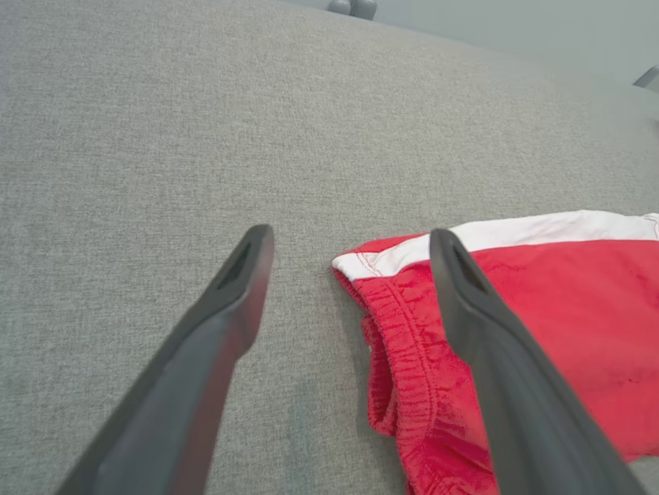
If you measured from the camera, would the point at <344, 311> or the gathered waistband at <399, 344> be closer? the gathered waistband at <399, 344>
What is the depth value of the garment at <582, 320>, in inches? 9.5 inches
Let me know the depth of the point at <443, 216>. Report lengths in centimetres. 26.5 centimetres
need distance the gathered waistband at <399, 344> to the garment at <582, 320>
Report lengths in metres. 0.143 metres
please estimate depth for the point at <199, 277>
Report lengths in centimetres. 20.0 centimetres
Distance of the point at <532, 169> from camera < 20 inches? yes
